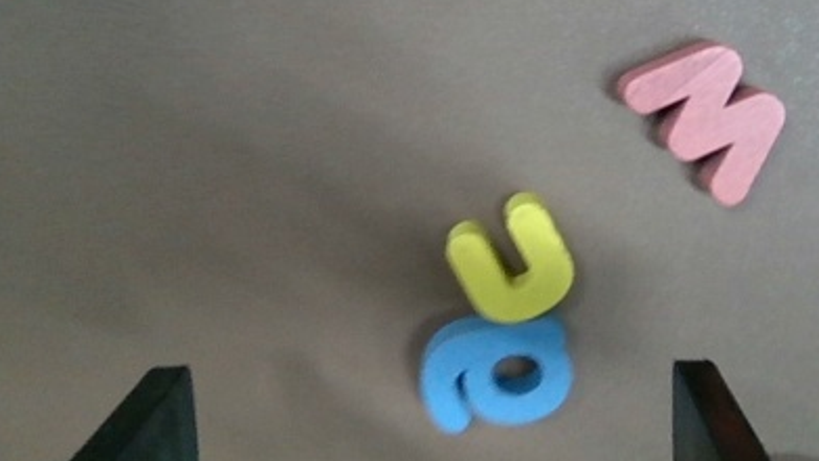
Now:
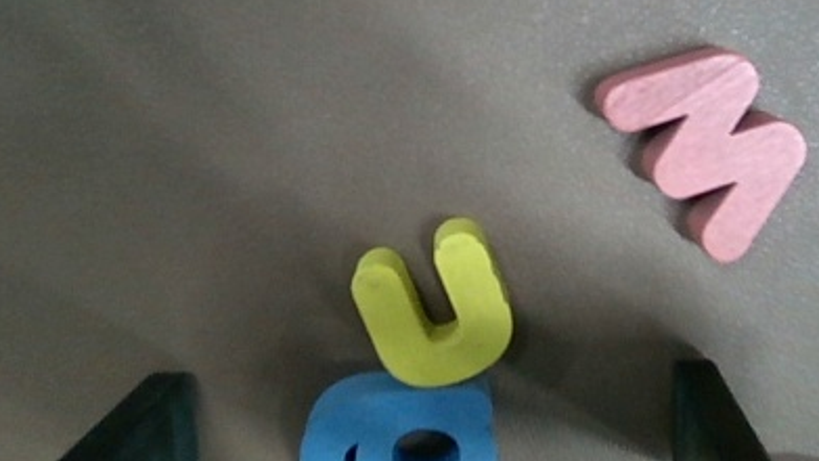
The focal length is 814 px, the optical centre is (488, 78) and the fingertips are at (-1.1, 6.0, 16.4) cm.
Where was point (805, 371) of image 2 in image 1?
[805, 284]
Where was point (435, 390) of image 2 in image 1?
[518, 324]
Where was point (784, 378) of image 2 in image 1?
[789, 291]
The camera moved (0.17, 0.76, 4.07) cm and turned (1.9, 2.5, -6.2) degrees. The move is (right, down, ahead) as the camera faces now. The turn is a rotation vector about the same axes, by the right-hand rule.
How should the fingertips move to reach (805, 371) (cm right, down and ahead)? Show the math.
Match in image 1: (805, 284)
Lens distortion: small
Without the rotation = (805, 284) rotated by (-1.9, -2.5, 6.2) degrees = (742, 341)
Parallax in x = 742 - 805 = -63 px
Pixels from centre = 742 - 488 = 254 px
Depth = (focal length · move right - pixels from centre · move ahead) / parallax = (814 · 0.17 - 254 · 4.07) / (-63) = (138.38 - 1033.78) / (-63) = -895.4 / (-63) = 14.2 cm
Right of the camera = (x - centre x) · depth / focal length = (805 - 488) · 14.2 / 814 = 5.5 cm
Down from the camera = (y - centre y) · depth / focal length = (371 - 78) · 14.2 / 814 = 5.1 cm
From the fingertips = (right, down, depth) - fingertips = (5.5, 5.1, 14.2) - (-1.1, 6.0, 16.4) = (6.6, -0.9, -2.2) cm
Is that point where the fingertips would close? no
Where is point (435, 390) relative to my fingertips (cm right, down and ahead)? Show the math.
Match in image 1: (518, 324)
Lens distortion: small
Without the rotation = (518, 324) rotated by (-1.9, -2.5, 6.2) degrees = (454, 354)
Parallax in y = 354 - 390 = -36 px
Pixels from centre = 354 - 78 = 276 px
Depth = (focal length · move down - pixels from centre · move ahead) / parallax = (814 · 0.76 - 276 · 4.07) / (-36) = (618.64 - 1123.32) / (-36) = -504.68 / (-36) = 14.0 cm
Right of the camera = (x - centre x) · depth / focal length = (435 - 488) · 14.0 / 814 = -0.9 cm
Down from the camera = (y - centre y) · depth / focal length = (390 - 78) · 14.0 / 814 = 5.4 cm
From the fingertips = (right, down, depth) - fingertips = (-0.9, 5.4, 14.0) - (-1.1, 6.0, 16.4) = (0.2, -0.6, -2.4) cm
Is that point where the fingertips would close? yes
